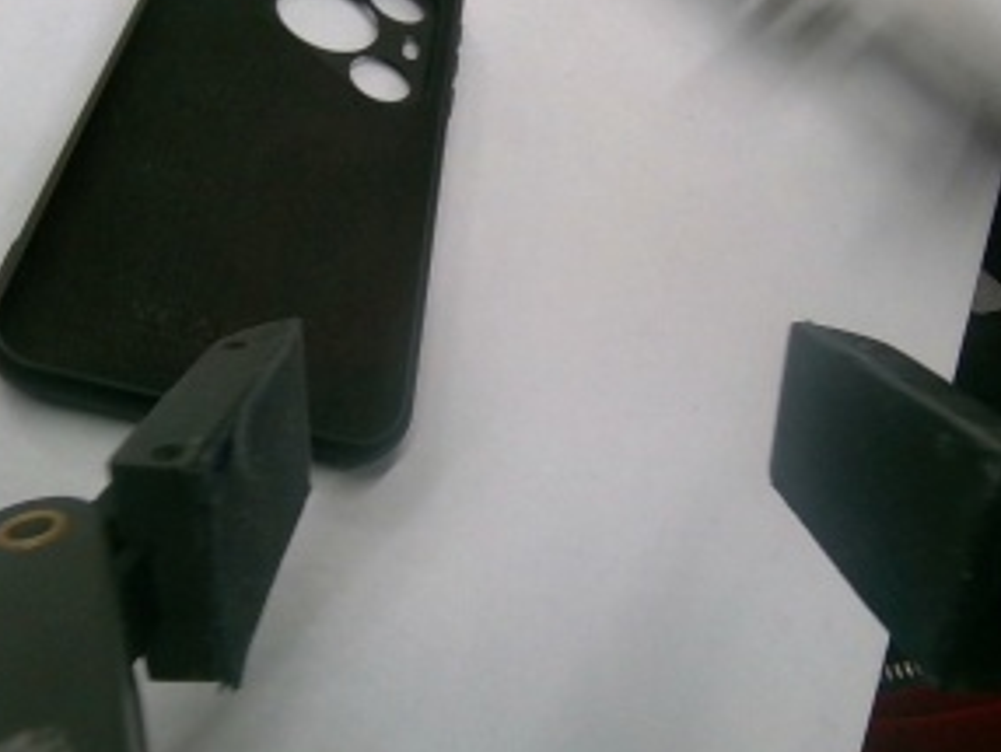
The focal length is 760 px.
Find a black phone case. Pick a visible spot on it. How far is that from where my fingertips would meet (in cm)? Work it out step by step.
Where the fingertips would meet: pixel (534, 407), depth: about 11.2 cm
Black phone case: pixel (236, 208), depth: about 16.8 cm
Ahead = object depth - fingertip depth = 16.8 - 11.2 = 5.6 cm
Right of the fingertips: about -6.1 cm
Down from the fingertips: about -4.1 cm
Total distance = sqrt(ahead^2 + right^2 + down^2) = sqrt(5.6^2 + (-6.1)^2 + (-4.1)^2) = 9.2 cm
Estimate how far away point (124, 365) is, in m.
0.142
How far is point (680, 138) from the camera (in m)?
0.251
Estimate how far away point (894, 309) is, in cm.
24.9
